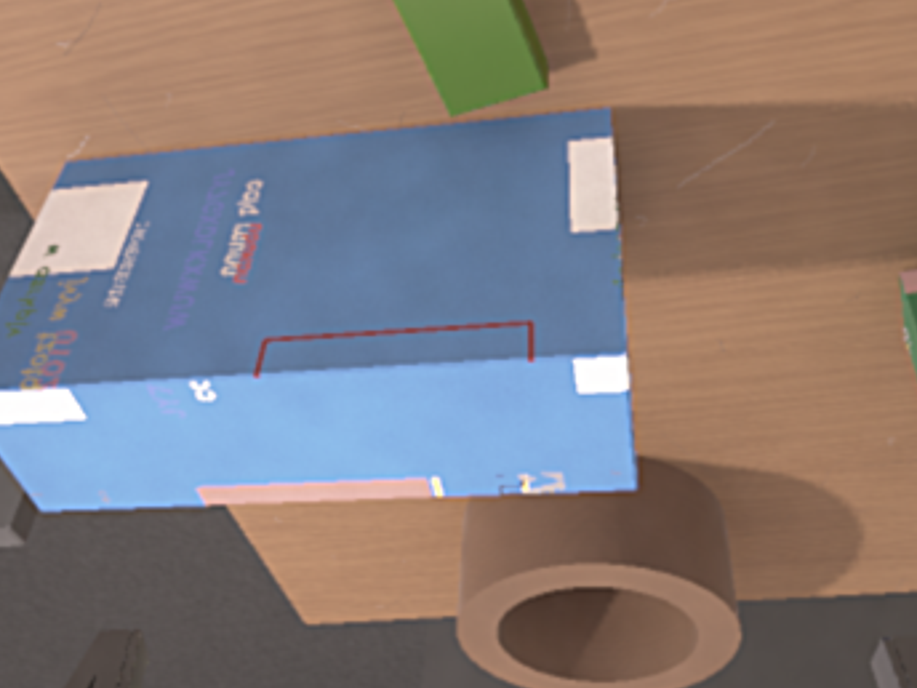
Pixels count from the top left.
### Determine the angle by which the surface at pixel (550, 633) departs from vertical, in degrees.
0

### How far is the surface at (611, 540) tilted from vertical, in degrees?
0

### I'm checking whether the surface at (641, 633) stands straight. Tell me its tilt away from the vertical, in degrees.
0

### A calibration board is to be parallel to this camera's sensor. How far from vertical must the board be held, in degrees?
41

